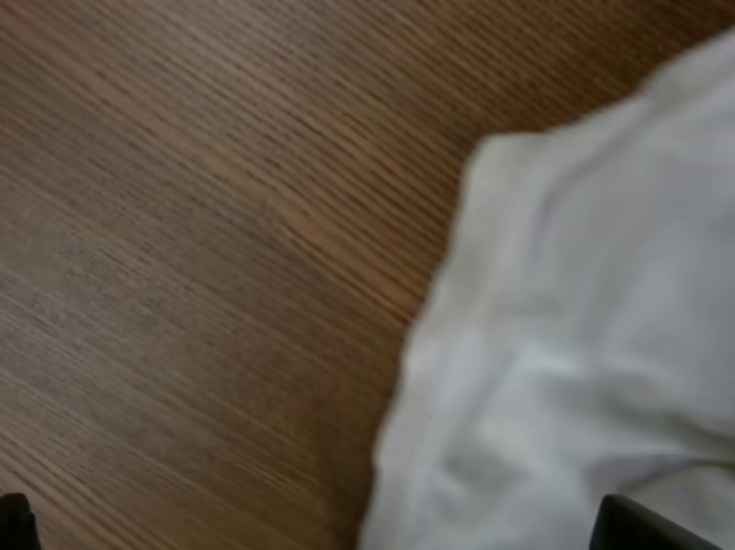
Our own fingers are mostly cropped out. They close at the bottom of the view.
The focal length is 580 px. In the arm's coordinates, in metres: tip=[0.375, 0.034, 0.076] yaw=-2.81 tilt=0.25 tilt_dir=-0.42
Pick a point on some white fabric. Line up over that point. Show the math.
White fabric: pixel (643, 362)
Going straight down, the gripper lands at: (368, 354)
Offset right in the image ≈ 0.078 m
Offset up in the image ≈ 0.003 m
Image right, in the arm's axes = (cos(yaw), sin(yaw)) = (cos(-2.81), sin(-2.81)) = (-0.946, -0.326)
Image up, in the arm's axes = (-sin(yaw), cos(yaw)) = (0.326, -0.946)
Move = offset right · image right + offset up · image up = 0.078 · (-0.946, -0.326) + 0.003 · (0.326, -0.946) = (-0.073, -0.028) m
Target = tip + move = (0.375, 0.034) + (-0.073, -0.028) = (0.302, 0.006) m
Distance to move = √((-0.073)² + (-0.028)²) = 0.078 m
Lined up before the move (within 0.02 m)? 0.078 ≥ 0.02, so no
